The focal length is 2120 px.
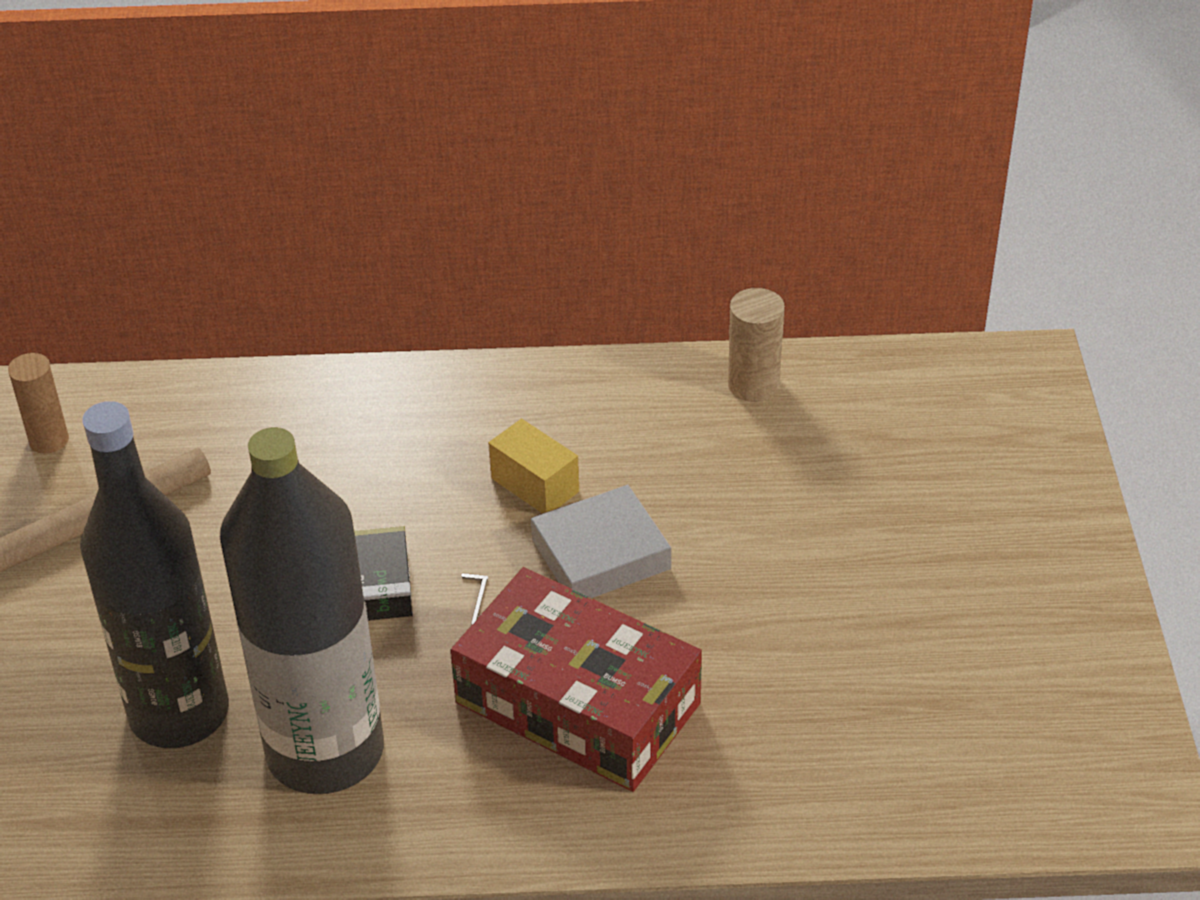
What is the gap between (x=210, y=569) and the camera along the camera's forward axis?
168.9cm

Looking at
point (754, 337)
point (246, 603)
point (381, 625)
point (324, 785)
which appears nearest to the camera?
point (246, 603)

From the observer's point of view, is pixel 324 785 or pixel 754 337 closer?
pixel 324 785

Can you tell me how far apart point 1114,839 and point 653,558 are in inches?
16.08

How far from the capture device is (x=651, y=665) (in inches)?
60.19

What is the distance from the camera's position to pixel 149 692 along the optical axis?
151.7 cm

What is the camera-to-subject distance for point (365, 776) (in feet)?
5.051

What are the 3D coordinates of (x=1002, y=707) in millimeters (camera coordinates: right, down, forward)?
(299, 191, 1576)

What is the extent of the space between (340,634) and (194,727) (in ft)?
0.634

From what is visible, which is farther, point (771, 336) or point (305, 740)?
point (771, 336)

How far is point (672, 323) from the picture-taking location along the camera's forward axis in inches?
91.14

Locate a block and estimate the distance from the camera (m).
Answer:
(534,466), 1.707 m

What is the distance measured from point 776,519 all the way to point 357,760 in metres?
0.408

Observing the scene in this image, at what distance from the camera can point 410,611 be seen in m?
1.645

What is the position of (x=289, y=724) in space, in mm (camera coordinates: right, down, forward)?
(-216, 191, 1476)

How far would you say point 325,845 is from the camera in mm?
1499

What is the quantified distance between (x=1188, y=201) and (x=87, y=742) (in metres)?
2.278

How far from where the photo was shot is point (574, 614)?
1565mm

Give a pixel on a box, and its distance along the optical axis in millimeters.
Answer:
(577, 677), 1522 millimeters
